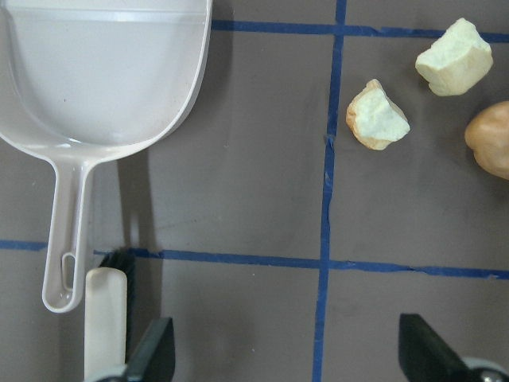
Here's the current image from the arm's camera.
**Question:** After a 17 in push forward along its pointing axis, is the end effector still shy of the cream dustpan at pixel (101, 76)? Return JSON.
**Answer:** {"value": false}

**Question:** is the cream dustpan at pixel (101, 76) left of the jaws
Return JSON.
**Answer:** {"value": true}

